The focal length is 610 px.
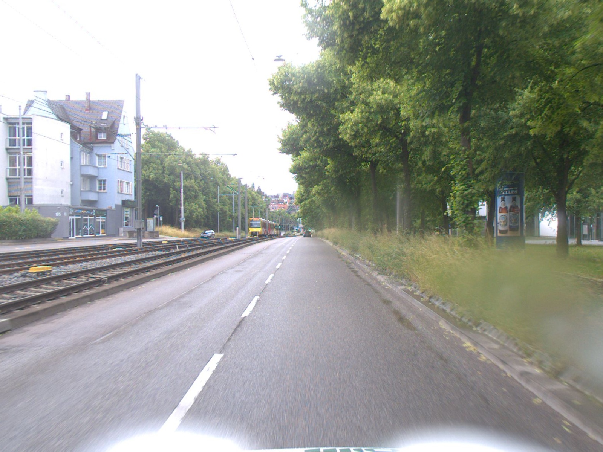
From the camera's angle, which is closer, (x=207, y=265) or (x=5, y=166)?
(x=207, y=265)

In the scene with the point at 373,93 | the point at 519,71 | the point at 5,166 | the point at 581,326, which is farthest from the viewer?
the point at 5,166

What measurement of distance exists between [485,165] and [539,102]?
10.9 metres

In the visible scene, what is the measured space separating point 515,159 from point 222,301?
66.2ft

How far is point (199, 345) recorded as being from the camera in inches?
299

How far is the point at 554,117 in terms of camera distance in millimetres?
16410

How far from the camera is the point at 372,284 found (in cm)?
1572

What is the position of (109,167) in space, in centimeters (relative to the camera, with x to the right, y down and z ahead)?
(-2478, -719, 7956)

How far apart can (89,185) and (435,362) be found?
78007 mm

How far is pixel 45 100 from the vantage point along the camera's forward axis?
76.3 m

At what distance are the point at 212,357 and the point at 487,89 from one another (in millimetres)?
10344

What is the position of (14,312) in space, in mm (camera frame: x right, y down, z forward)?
(-4746, 1358, 10236)

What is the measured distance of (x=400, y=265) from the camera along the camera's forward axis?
54.3 ft

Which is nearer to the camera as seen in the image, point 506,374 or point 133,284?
point 506,374

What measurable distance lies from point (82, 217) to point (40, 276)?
5374 centimetres

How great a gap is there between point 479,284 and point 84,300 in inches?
283

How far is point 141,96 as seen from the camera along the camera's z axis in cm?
3986

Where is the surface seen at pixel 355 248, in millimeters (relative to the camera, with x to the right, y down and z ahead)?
(2790, 1084, 31367)

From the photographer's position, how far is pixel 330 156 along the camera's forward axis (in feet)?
112

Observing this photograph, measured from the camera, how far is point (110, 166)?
79604 millimetres

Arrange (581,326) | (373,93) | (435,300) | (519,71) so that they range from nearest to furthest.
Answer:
(581,326) < (435,300) < (519,71) < (373,93)

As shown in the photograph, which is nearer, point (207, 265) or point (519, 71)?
point (519, 71)

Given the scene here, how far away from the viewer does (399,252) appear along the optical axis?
670 inches
